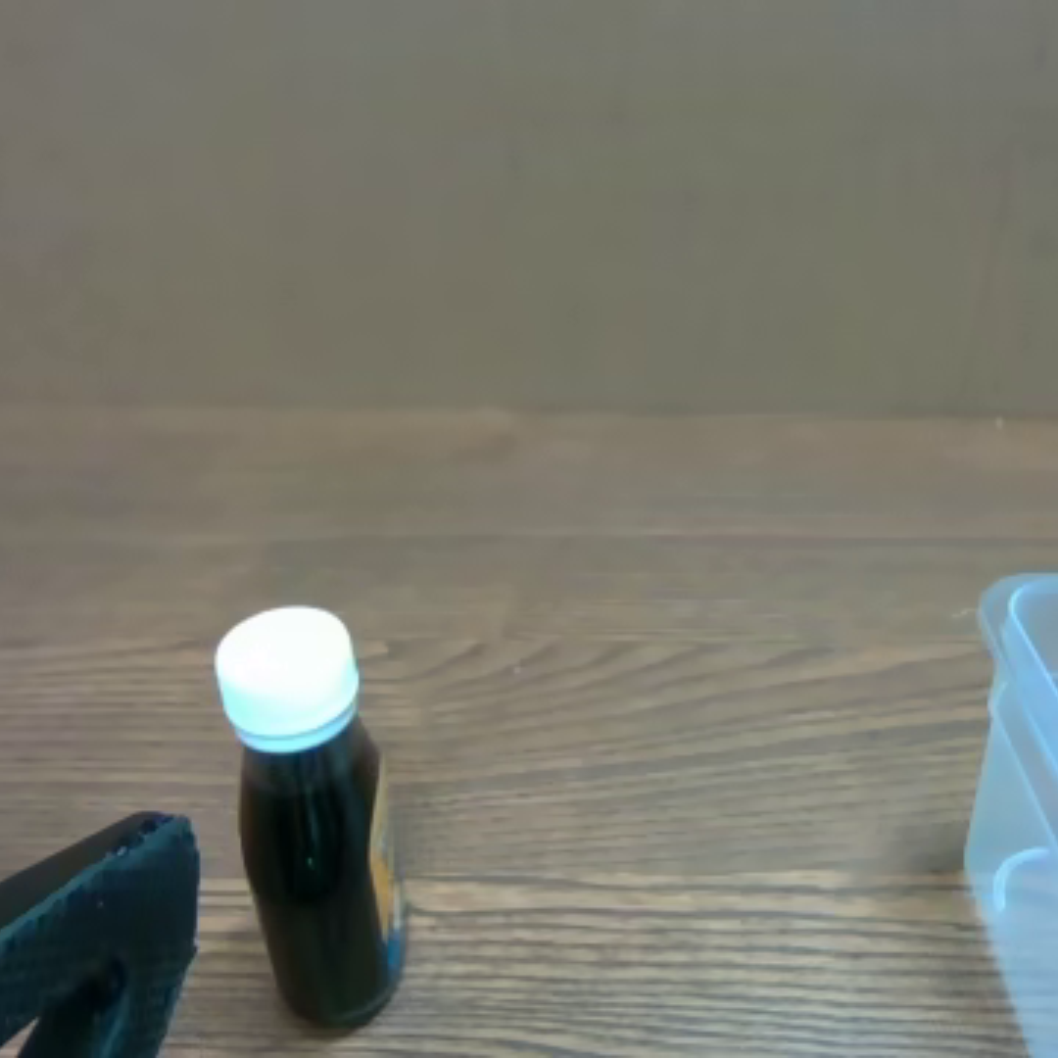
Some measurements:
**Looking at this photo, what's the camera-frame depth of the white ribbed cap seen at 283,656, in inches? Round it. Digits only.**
8

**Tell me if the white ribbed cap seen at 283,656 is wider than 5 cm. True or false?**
False.

